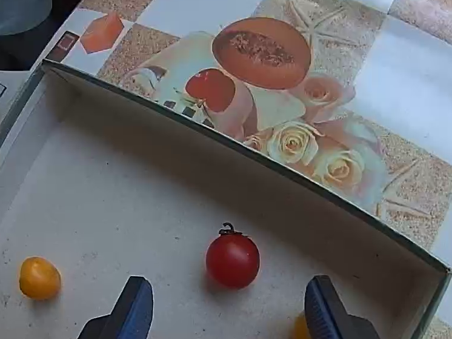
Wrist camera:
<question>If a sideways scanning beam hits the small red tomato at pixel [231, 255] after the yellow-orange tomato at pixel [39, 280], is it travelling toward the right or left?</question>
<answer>right</answer>
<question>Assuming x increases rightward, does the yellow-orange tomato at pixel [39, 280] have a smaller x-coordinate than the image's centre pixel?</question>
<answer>yes</answer>
